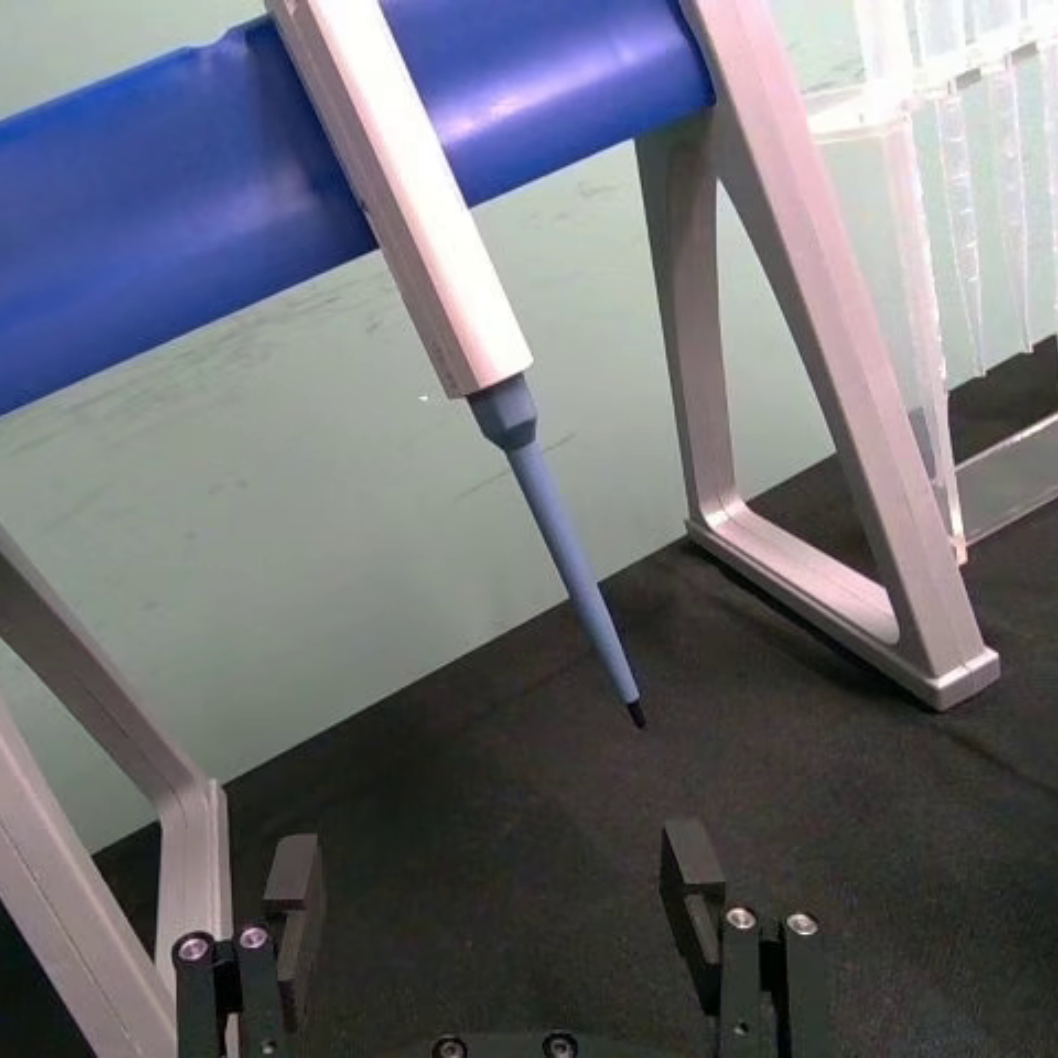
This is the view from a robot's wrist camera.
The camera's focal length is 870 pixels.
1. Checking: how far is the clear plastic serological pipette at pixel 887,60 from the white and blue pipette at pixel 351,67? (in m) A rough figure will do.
The distance from the clear plastic serological pipette at pixel 887,60 to the white and blue pipette at pixel 351,67 is 0.20 m.
